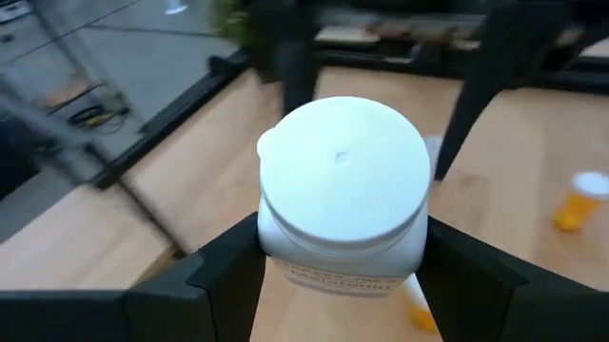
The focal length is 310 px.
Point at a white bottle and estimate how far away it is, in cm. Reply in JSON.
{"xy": [345, 172], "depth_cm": 7.3}
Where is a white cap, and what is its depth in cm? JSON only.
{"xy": [591, 181], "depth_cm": 26.4}
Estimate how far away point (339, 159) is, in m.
0.074
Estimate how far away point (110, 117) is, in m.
2.283
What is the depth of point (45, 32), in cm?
326.9
